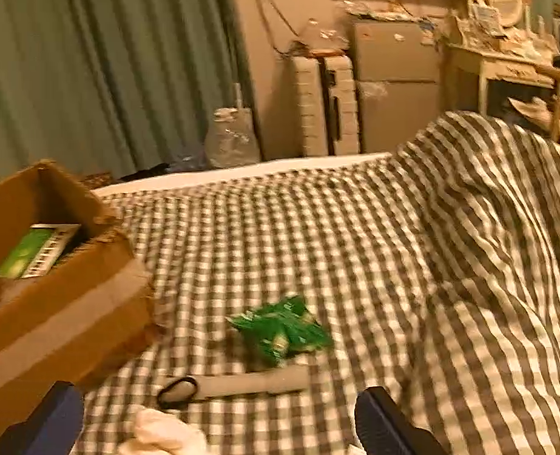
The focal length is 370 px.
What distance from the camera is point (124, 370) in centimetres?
31.6

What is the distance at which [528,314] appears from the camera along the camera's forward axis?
242 millimetres

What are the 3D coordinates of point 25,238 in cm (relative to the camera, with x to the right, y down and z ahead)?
(-29.6, 0.4, 36.9)

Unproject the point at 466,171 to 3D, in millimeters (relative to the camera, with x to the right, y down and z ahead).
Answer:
(214, -70, 388)

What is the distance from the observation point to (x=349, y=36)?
5.318 feet

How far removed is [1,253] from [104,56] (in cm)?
199.9

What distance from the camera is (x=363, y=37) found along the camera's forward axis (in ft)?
5.105

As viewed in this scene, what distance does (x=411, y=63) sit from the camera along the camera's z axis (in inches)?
63.72

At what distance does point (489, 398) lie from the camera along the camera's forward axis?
19.7cm

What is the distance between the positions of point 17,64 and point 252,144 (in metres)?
1.164

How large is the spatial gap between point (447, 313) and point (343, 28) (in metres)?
1.786

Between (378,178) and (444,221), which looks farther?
(378,178)

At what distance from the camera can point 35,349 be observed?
8.99 inches

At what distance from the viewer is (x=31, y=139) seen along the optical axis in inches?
52.74

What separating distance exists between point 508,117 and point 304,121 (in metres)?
0.969

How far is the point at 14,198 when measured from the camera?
0.373 metres

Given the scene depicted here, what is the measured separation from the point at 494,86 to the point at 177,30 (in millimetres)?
1713

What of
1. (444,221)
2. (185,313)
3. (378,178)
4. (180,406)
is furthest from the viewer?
(378,178)

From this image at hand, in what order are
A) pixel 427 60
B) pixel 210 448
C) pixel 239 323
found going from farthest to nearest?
pixel 427 60, pixel 239 323, pixel 210 448

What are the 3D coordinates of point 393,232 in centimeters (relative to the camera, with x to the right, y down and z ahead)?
(13.9, 0.3, 44.6)

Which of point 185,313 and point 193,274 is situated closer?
point 185,313

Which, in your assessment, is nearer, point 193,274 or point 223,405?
point 223,405

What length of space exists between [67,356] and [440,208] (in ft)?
1.370
